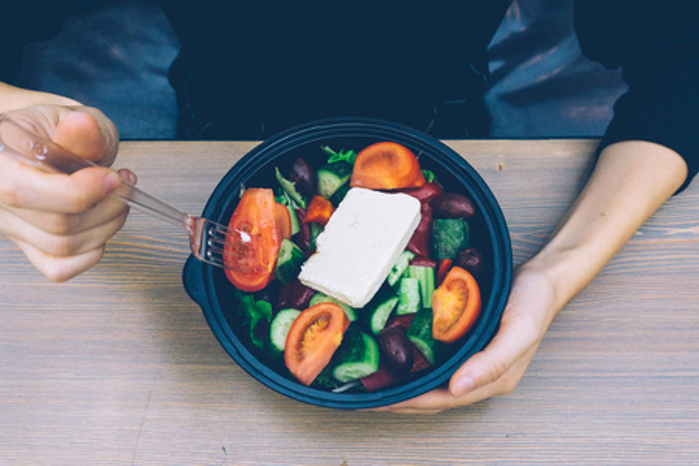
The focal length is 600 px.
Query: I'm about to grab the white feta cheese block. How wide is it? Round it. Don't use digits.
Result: Five centimetres
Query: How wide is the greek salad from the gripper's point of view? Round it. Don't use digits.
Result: Fifteen centimetres
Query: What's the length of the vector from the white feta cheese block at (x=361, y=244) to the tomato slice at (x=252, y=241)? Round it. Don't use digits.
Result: Seven centimetres
